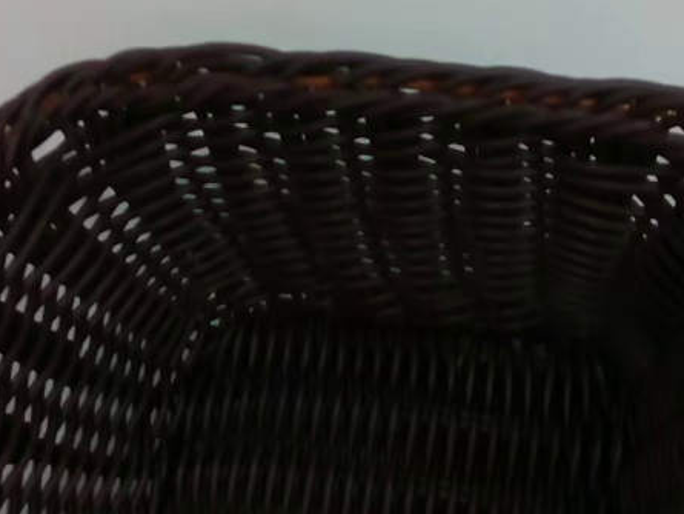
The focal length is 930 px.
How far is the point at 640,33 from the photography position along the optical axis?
1.098 ft

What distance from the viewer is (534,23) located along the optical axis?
34.5 cm

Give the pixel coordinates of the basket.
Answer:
(369,407)

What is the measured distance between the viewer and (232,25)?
37.2cm

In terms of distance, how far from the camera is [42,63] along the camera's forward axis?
1.257 feet

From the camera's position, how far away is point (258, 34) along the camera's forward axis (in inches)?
14.53

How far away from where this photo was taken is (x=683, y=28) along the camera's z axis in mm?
332
